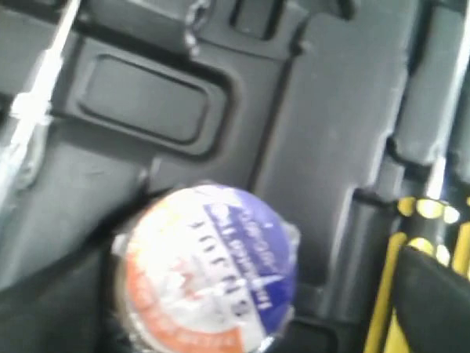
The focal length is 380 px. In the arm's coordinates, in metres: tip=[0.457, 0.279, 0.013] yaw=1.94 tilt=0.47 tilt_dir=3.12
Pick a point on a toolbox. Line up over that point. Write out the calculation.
Toolbox: pixel (305, 103)
Going straight down, the gripper lands at: (252, 282)
Offset right in the picture ≈ 0.019 m
Offset up in the picture ≈ 0.060 m
Picture right, in the arm's axes = (cos(yaw), sin(yaw)) = (cos(1.94), sin(1.94)) = (-0.361, 0.933)
Picture up, in the arm's axes = (-sin(yaw), cos(yaw)) = (-0.933, -0.361)
Move = offset right × picture right + offset up × picture up = 0.019 × (-0.361, 0.933) + 0.060 × (-0.933, -0.361) = (-0.063, -0.004) m
Goal = tip + move = (0.457, 0.279) + (-0.063, -0.004) = (0.394, 0.275) m
Length of the move = √((-0.063)² + (-0.004)²) = 0.063 m
Lined up to begin with (within 0.02 m)? 0.063 ≥ 0.02, so no
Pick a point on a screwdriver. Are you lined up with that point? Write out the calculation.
Screwdriver: pixel (27, 117)
Going straight down, the gripper lands at: (252, 282)
Offset right in the picture ≈ -0.070 m
Offset up in the picture ≈ 0.050 m
Picture right, in the arm's axes = (cos(yaw), sin(yaw)) = (cos(1.94), sin(1.94)) = (-0.361, 0.933)
Picture up, in the arm's axes = (-sin(yaw), cos(yaw)) = (-0.933, -0.361)
Move = offset right × picture right + offset up × picture up = -0.070 × (-0.361, 0.933) + 0.050 × (-0.933, -0.361) = (-0.021, -0.083) m
Goal = tip + move = (0.457, 0.279) + (-0.021, -0.083) = (0.436, 0.196) m
Length of the move = √((-0.021)² + (-0.083)²) = 0.086 m
Lined up (within 0.02 m)? 0.086 ≥ 0.02, so no
